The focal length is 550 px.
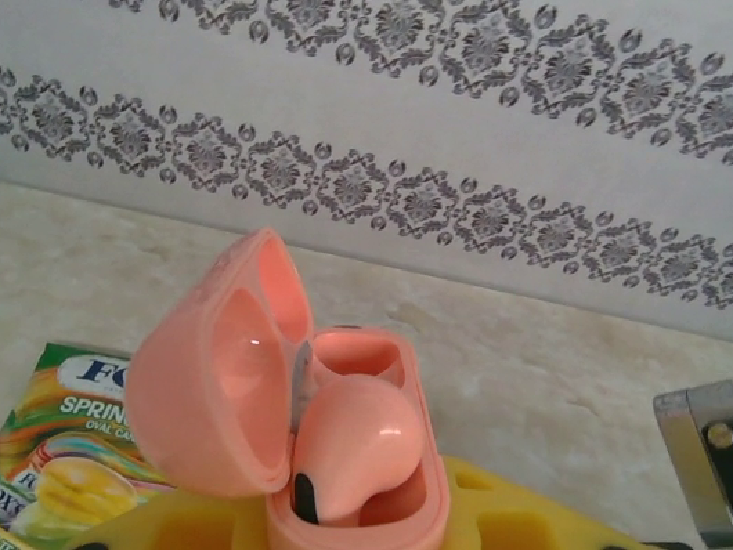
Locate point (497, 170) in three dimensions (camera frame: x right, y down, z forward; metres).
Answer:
(0.102, -0.082, 0.433)

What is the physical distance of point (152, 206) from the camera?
0.468 meters

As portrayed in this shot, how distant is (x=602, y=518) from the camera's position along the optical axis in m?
0.367

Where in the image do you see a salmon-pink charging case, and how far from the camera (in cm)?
[358,506], 6.0 cm

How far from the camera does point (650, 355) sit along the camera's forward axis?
19.63 inches

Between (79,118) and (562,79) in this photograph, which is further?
(79,118)

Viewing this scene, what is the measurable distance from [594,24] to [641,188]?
0.466 ft

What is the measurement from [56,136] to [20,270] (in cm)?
11.2

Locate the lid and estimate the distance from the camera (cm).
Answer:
(213,382), 5.1 cm

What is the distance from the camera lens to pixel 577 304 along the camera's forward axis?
524 millimetres

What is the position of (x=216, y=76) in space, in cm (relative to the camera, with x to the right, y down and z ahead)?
(-10.8, -14.2, 38.9)

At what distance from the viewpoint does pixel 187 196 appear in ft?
1.510

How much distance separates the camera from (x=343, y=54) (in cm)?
37.6

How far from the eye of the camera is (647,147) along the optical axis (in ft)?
1.358

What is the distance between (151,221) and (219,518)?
17.24 inches

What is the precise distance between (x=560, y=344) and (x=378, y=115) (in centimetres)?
25.2

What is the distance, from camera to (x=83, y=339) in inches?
14.43

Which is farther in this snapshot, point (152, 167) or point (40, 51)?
point (152, 167)

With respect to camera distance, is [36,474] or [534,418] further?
[534,418]
